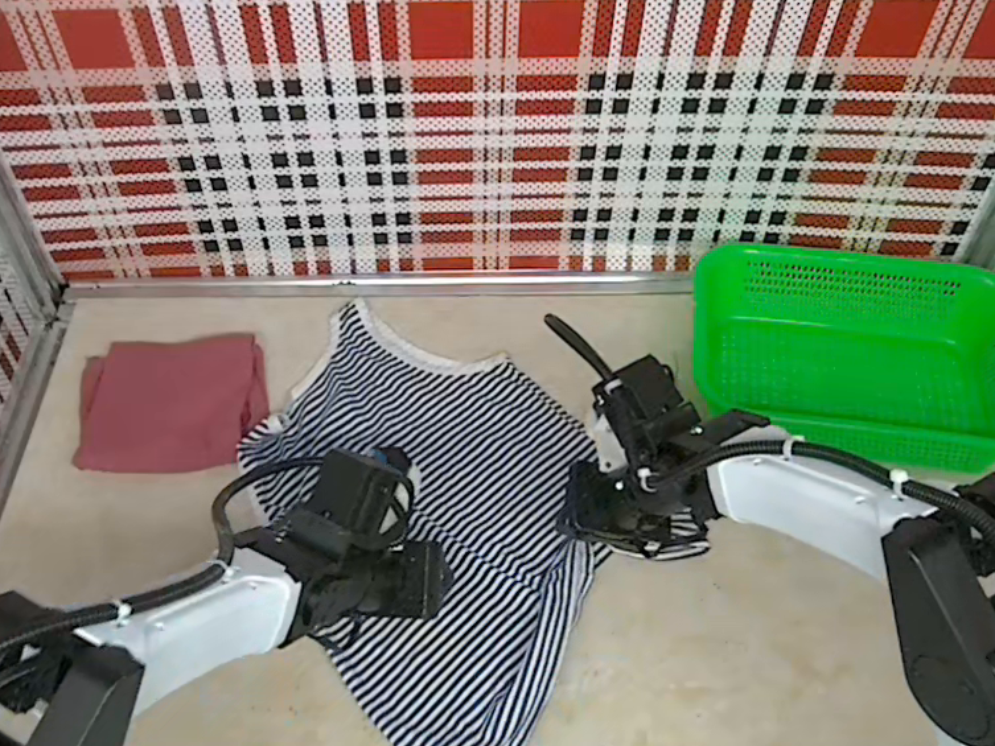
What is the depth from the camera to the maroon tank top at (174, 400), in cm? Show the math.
Physical span ≈ 21.1 cm
Opposite edges: (81, 400), (268, 400)
Span in the image = 268 - 81 = 187 px
Focal length ≈ 970 px
Depth = focal length · physical span / span in the image = 970 · 21.1 / 187 = 109.4 cm
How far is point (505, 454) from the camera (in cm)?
103.6
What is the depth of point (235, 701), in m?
0.902
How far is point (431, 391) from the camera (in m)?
1.120
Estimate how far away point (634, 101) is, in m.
1.091
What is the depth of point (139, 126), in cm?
109.6
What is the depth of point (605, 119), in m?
1.114
